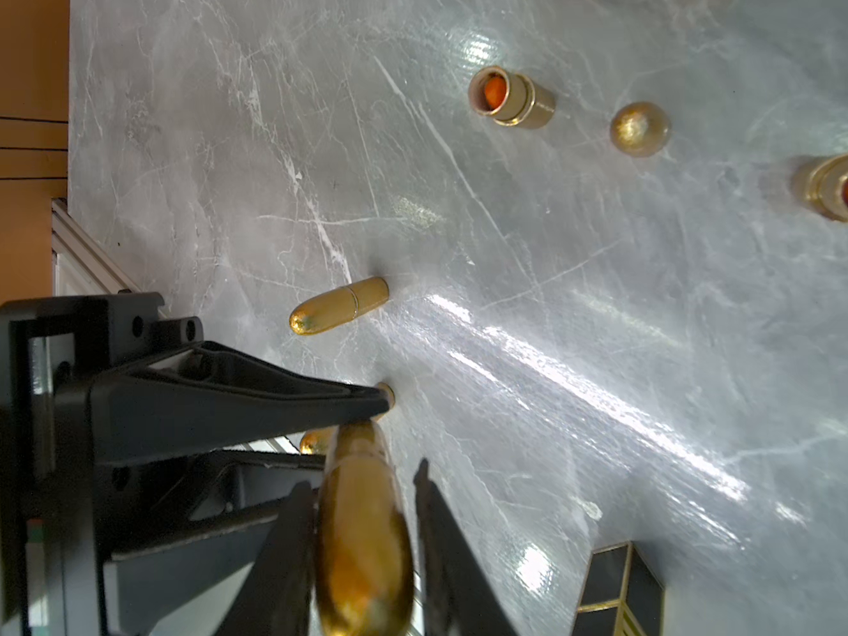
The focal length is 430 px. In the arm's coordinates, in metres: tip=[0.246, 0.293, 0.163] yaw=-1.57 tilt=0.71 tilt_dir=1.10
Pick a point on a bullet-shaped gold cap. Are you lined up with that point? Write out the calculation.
Bullet-shaped gold cap: pixel (338, 306)
Going straight down, the gripper lands at: (552, 328)
Gap right in the image ~ -0.098 m
Gap up in the image ~ 0.004 m
Image right, in the arm's axes = (cos(yaw), sin(yaw)) = (cos(-1.57), sin(-1.57)) = (0.001, -1.000)
Image up, in the arm's axes = (-sin(yaw), cos(yaw)) = (1.000, 0.001)
Move = gap right * image right + gap up * image up = -0.098 * (0.001, -1.000) + 0.004 * (1.000, 0.001) = (0.004, 0.098) m
Goal = tip + move = (0.246, 0.293) + (0.004, 0.098) = (0.250, 0.391) m
Length of the move = sqrt(0.004**2 + 0.098**2) = 0.098 m
Lined up (within 0.02 m)? 0.098 >= 0.02, so no
